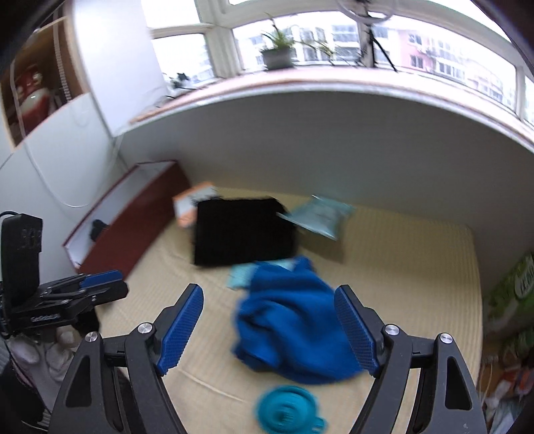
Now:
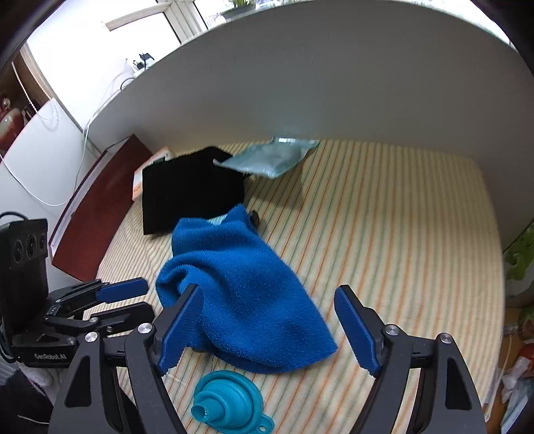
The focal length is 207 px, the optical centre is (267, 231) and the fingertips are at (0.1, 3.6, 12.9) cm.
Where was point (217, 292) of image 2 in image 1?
[298, 322]
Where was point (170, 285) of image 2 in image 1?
[249, 317]
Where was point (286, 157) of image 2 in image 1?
[335, 220]
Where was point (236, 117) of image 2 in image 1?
[287, 172]
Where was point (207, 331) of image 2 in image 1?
[287, 353]
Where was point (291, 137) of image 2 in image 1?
[330, 198]
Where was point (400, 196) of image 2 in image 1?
[413, 258]
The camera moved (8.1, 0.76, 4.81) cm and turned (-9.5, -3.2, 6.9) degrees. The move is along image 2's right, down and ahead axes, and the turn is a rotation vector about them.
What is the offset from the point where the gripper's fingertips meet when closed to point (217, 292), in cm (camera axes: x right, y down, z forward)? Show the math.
In image 1: (298, 322)
Lens distortion: small
Without the rotation = (298, 322) rotated by (9.5, 3.2, -6.9) degrees = (316, 280)
Parallax in x = 316 - 217 = 99 px
Pixels from centre = 316 - 267 = 49 px
Depth = (focal length * move right - pixels from centre * move ahead) / parallax = (207 * 8.1 - 49 * 4.81) / 99 = (1676.7 - 235.69) / 99 = 1441.01 / 99 = 14.6 cm
Right of the camera ~ -3.7 cm
Down from the camera ~ 4.5 cm
Offset = (right, down, depth) - fingertips = (-3.7, 4.5, 14.6) - (0.1, 3.6, 12.9) = (-3.8, 0.9, 1.7) cm
Would the fingertips close on that exact spot? maybe
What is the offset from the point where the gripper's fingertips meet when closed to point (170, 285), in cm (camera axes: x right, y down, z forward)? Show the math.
In image 1: (249, 317)
Lens distortion: too large to triangulate
Estimated depth ~ 15.3 cm
Right of the camera ~ -8.1 cm
Down from the camera ~ 4.5 cm
Offset = (right, down, depth) - fingertips = (-8.1, 4.5, 15.3) - (0.1, 3.6, 12.9) = (-8.2, 0.9, 2.4) cm
Would the fingertips close on that exact spot? no
